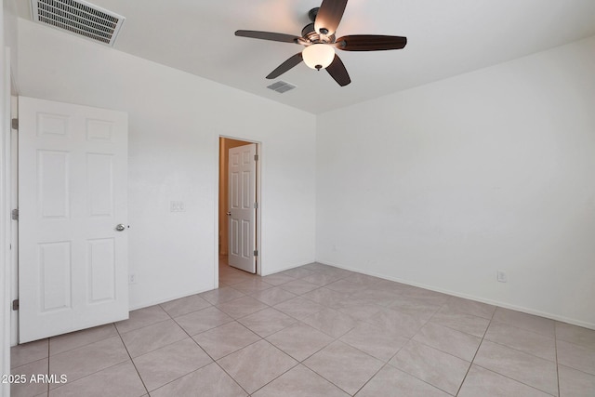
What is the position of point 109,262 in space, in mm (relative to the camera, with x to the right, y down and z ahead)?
(-1812, 617, 2615)

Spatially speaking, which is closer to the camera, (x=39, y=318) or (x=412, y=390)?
(x=412, y=390)

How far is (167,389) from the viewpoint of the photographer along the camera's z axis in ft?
5.86

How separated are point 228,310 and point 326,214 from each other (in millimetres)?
2463

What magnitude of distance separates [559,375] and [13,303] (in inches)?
168

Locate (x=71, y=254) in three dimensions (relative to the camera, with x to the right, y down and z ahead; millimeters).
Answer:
(-2034, 501, 2441)

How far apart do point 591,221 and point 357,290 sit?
247 centimetres

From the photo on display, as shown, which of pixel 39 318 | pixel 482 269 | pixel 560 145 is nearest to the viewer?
pixel 39 318

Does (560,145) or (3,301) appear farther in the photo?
(560,145)

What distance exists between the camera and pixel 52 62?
248 centimetres

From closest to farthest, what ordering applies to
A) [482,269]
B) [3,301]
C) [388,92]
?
[3,301] < [482,269] < [388,92]

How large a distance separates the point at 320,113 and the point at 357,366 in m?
4.04

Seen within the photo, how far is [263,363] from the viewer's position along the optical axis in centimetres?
207

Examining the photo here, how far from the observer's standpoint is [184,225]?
3.35 metres

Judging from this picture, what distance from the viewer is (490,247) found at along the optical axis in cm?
316

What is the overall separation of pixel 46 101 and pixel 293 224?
338 cm

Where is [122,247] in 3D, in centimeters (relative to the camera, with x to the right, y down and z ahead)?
(-172, 48, 267)

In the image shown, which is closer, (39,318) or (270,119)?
(39,318)

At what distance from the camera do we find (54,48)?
2.48m

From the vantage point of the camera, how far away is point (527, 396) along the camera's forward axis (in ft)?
5.75

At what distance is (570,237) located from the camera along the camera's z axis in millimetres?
2707

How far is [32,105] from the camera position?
2258 mm

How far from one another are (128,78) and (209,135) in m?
1.02
